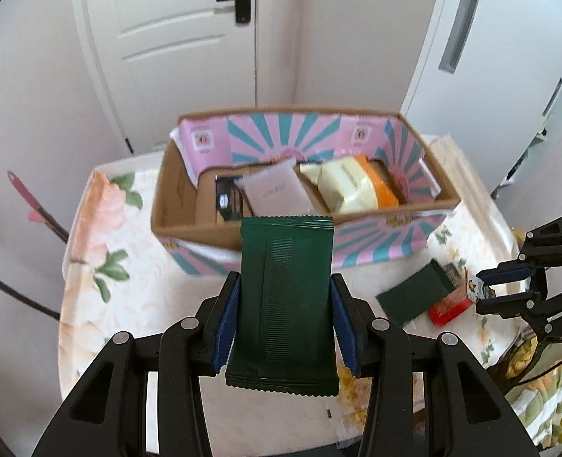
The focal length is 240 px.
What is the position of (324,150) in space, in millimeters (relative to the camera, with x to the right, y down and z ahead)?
(62, -113, 331)

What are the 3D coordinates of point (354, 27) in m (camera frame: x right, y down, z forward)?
(0.175, -0.484, 0.406)

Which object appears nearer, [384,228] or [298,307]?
[298,307]

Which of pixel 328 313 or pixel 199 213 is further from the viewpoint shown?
pixel 199 213

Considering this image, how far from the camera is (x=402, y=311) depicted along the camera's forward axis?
0.241 meters

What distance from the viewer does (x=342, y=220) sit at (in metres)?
0.192

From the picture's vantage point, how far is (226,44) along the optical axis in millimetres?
790

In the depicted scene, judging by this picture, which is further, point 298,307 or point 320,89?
point 320,89

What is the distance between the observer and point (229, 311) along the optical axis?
9.4 centimetres

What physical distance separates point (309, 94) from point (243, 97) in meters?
0.371

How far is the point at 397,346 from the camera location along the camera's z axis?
6.6cm

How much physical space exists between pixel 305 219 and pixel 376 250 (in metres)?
0.171

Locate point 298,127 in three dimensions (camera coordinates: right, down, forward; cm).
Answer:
(2.3, -13.4, 30.0)

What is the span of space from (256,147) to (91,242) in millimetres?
287

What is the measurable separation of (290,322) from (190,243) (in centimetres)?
11.7

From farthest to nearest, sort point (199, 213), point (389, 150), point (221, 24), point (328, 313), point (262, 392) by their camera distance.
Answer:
point (221, 24)
point (389, 150)
point (199, 213)
point (262, 392)
point (328, 313)

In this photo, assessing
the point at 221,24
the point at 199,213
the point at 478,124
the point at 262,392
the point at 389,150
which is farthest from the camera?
the point at 221,24

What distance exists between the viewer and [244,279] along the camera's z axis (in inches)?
4.59

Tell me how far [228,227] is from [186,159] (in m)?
0.146

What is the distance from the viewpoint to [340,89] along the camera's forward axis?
22.93 inches

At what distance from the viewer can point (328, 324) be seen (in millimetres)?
104

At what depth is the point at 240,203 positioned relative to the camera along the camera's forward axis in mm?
301

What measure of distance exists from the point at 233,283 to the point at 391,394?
83 mm
